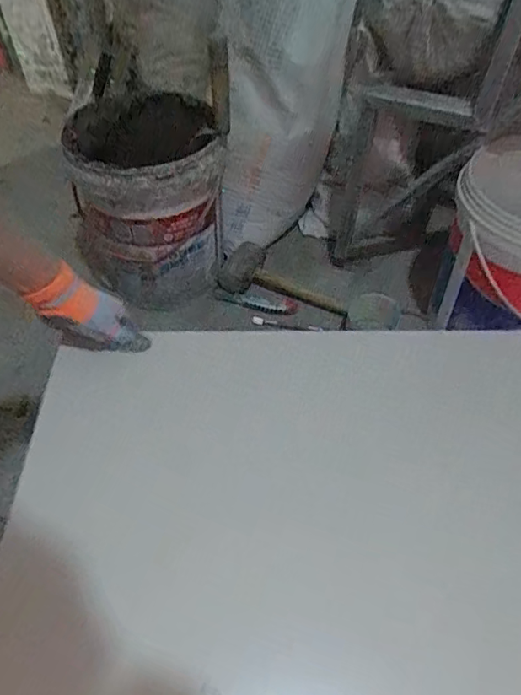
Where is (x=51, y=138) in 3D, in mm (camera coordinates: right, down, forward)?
(-636, -634, 1566)

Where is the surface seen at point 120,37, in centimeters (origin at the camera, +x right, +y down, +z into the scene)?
(-34.2, -75.5, 125.6)

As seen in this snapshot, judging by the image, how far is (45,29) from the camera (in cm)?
139.2

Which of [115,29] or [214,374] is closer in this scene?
[214,374]

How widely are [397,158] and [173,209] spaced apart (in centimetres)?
44.9

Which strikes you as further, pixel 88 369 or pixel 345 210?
pixel 345 210

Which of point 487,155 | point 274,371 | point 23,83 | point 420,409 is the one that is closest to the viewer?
point 420,409

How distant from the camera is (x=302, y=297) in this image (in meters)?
1.110

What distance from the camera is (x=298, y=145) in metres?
1.045

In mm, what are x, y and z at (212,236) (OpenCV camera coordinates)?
(-99, -231, 1074)

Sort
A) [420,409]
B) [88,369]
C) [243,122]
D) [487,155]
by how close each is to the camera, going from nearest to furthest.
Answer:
[420,409], [88,369], [487,155], [243,122]

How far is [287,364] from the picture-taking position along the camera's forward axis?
2.051 ft

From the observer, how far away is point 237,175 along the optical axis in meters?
1.118

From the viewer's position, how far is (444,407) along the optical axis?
1.799 ft

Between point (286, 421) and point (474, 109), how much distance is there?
484 mm

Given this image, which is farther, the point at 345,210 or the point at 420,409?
the point at 345,210

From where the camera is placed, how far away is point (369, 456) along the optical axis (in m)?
0.610

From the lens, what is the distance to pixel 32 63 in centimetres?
146.7

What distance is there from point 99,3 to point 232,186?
593mm

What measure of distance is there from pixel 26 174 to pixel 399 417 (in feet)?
5.186

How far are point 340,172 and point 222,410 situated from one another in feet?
2.118

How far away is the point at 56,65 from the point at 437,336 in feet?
4.520

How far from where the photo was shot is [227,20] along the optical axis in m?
1.036
